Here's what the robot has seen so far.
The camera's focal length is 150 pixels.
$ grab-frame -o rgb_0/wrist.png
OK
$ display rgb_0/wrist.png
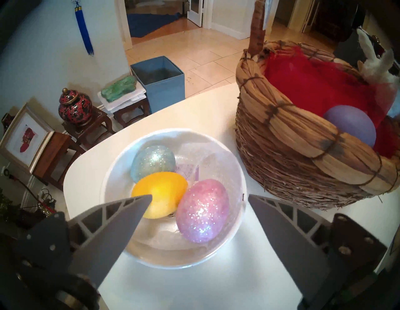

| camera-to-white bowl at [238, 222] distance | 126 mm. |
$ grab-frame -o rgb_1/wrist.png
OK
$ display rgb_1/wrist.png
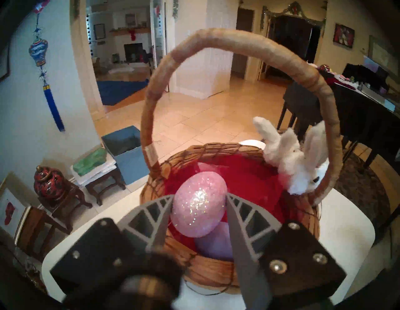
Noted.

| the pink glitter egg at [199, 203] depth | 112 mm. |
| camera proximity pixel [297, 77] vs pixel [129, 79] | Pixel [297, 77]. |
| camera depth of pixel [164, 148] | 1744 mm. |
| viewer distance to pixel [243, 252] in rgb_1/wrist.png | 75 mm. |
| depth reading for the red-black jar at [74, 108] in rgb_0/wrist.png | 771 mm. |
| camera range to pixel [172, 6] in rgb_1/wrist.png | 2248 mm. |
